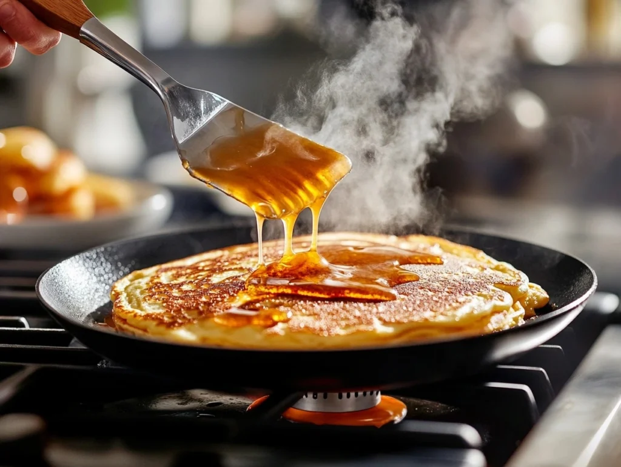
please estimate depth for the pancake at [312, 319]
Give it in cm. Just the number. 58.8
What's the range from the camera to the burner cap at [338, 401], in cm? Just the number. 60.4
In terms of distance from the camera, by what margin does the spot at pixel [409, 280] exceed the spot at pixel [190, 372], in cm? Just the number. 10.9
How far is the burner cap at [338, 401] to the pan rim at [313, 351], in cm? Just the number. 9.2
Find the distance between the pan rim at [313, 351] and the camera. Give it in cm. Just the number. 52.0
